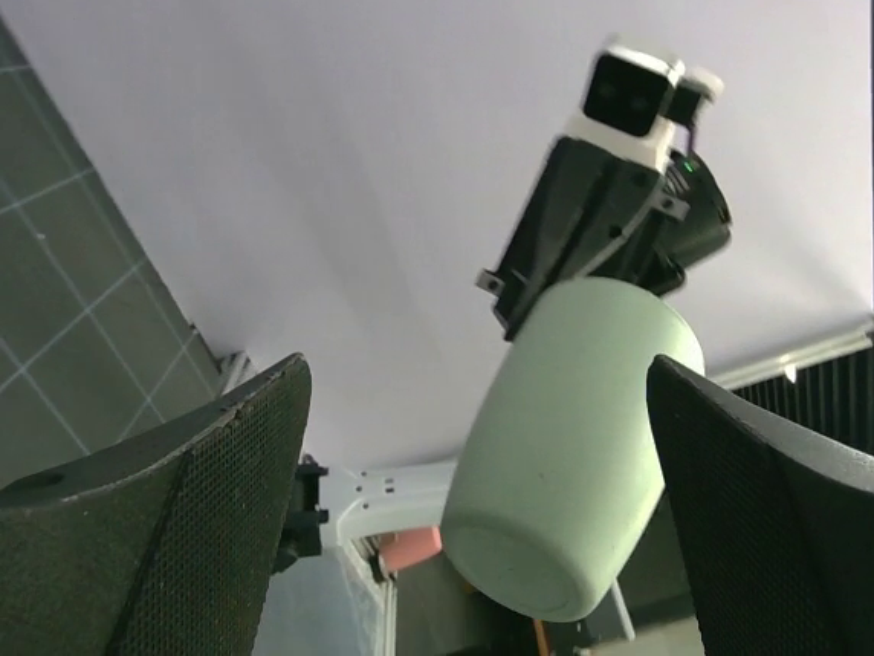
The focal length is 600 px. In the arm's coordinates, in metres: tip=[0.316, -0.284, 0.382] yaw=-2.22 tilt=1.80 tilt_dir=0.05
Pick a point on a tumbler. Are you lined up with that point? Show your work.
Tumbler: at (566, 442)
Where the gripper would land, going straight down: left of the image
Gap right in the image ≈ 0.039 m
Gap up in the image ≈ 0.027 m
Image right, in the arm's axes = (cos(yaw), sin(yaw)) = (cos(-2.22), sin(-2.22)) = (-0.605, -0.797)
Image up, in the arm's axes = (-sin(yaw), cos(yaw)) = (0.797, -0.605)
Move = gap right × image right + gap up × image up = 0.039 × (-0.605, -0.797) + 0.027 × (0.797, -0.605) = (-0.002, -0.047) m
Goal = tip + move = (0.316, -0.284) + (-0.002, -0.047) = (0.314, -0.331) m
Length of the move = √((-0.002)² + (-0.047)²) = 0.047 m
Lined up (within 0.02 m)? 0.047 ≥ 0.02, so no
